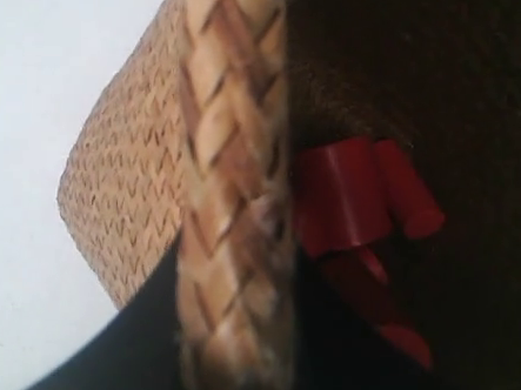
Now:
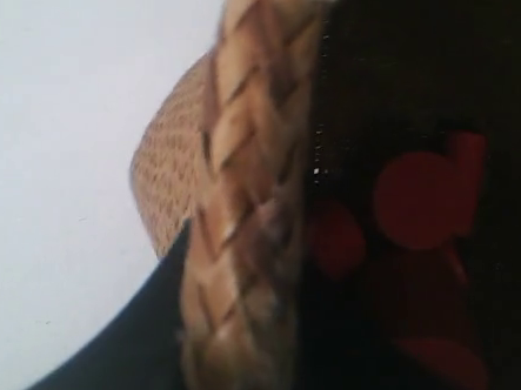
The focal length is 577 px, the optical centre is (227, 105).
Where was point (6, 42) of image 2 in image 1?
out of view
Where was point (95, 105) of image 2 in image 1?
out of view
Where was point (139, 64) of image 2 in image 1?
[41, 161]
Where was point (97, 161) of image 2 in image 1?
out of view
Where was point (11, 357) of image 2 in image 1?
out of view
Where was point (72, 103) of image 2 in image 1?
out of view
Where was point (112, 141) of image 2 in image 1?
[12, 254]
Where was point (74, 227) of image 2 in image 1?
out of view
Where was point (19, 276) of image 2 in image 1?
out of view
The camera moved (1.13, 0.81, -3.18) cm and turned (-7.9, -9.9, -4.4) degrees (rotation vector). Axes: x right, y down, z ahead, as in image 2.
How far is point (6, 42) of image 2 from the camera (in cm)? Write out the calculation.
In image 1: out of view, so can't triangulate
Estimated depth ≈ 55.8 cm
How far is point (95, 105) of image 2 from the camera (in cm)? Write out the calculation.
In image 1: out of view, so can't triangulate
Estimated depth ≈ 50.5 cm
